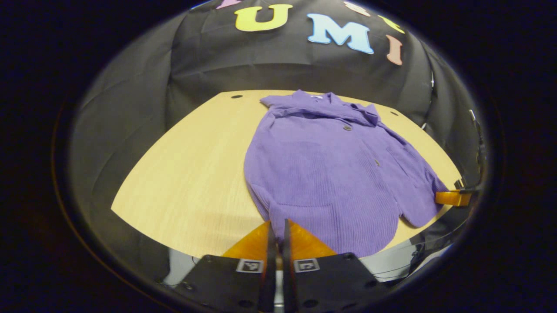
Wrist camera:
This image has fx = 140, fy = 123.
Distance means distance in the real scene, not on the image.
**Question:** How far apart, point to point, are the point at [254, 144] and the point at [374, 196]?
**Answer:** about 25.1 cm

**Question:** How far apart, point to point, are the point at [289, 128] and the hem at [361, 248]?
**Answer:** about 32.4 cm

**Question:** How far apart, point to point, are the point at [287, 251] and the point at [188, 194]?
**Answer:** about 18.6 cm

